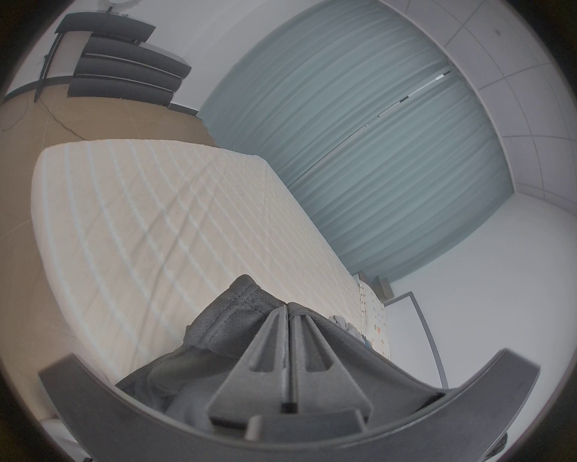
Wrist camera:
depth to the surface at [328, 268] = 108.4 cm.
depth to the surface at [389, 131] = 117.2 cm.
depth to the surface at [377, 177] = 136.4 cm.
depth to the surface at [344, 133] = 130.9 cm.
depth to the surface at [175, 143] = 53.2 cm.
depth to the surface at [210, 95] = 150.7 cm.
